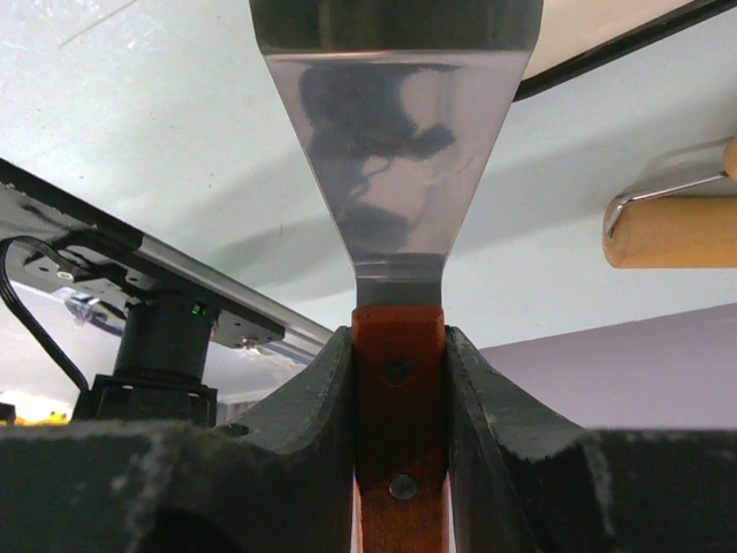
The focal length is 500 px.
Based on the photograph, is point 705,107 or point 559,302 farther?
point 559,302

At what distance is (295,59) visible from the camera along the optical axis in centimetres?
8.3

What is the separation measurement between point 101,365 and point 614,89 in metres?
0.58

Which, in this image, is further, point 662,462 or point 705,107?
point 705,107

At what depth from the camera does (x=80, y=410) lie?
0.34 metres

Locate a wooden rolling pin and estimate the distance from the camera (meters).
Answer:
[701,230], 0.254 meters

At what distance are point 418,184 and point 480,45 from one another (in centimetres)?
3.1

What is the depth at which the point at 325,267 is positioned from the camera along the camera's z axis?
14.35 inches

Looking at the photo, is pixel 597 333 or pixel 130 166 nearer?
pixel 130 166

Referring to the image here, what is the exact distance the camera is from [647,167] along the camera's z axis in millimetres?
252

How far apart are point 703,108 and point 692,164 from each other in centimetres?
4.1

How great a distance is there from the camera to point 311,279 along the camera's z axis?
38.3 cm

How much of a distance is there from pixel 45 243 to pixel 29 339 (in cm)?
22.9

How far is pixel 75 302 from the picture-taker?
0.42m

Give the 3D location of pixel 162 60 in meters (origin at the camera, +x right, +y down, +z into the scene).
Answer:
(-0.084, -0.088, 0.208)

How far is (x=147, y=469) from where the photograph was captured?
35 millimetres

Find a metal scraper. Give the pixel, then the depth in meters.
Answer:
[396,150], 0.097 meters

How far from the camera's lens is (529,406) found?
0.277 ft

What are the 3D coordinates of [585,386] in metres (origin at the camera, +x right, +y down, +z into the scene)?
(0.222, 0.113, 0.490)
